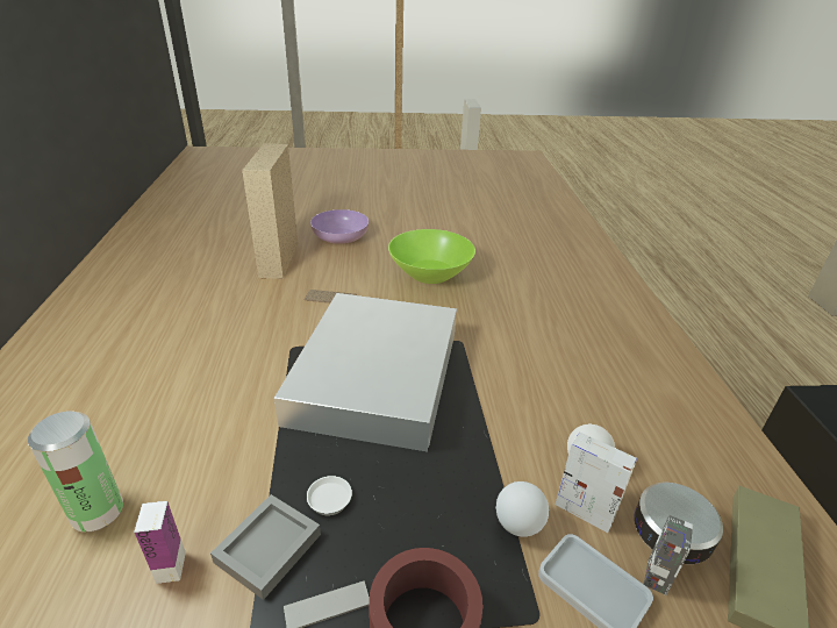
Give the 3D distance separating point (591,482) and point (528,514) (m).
0.08 meters
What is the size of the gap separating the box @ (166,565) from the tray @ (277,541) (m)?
0.03 meters
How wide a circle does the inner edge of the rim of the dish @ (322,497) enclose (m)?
0.05 meters
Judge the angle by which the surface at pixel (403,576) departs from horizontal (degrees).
90 deg
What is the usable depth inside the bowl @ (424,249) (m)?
0.05 meters
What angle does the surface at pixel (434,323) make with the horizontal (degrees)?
0 deg
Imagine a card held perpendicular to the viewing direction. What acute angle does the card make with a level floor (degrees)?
56 deg
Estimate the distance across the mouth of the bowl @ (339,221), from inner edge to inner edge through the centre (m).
0.12 meters
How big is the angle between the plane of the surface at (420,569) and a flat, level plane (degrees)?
90 deg
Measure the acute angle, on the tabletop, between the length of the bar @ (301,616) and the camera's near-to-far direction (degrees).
69 deg
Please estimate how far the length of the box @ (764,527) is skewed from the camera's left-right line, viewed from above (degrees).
63 deg
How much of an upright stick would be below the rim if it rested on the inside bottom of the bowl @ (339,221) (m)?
0.03 meters
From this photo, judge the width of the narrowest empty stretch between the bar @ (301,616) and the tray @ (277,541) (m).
0.02 meters
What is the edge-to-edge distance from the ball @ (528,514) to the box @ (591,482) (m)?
0.03 meters
